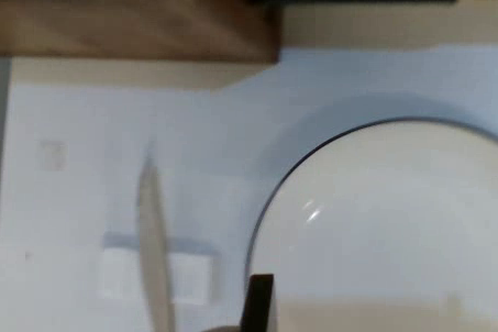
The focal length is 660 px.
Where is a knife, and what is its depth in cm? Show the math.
Location: (154, 247)
Endpoints: (138, 255), (168, 252)
Span in pixels = sqrt((168 - 138)^2 + (255 - 252)^2) = 30 px
Physical span ≈ 1.9 cm
Depth = focal length * physical span / span in pixels = 660 * 1.9 / 30 = 41.8 cm
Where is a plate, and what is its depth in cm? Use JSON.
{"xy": [419, 243], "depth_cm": 37.6}
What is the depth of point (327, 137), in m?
0.398
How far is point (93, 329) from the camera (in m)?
0.425
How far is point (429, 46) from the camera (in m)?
0.387
